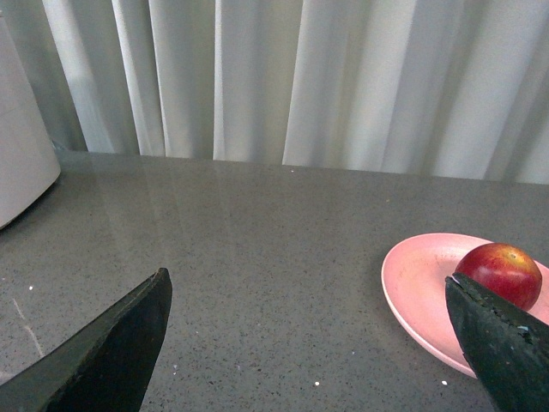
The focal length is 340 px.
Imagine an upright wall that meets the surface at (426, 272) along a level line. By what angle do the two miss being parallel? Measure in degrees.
89°
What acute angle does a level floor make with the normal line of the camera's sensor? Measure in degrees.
31°
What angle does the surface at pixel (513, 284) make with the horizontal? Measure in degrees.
58°
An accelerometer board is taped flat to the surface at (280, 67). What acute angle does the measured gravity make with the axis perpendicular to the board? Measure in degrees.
88°
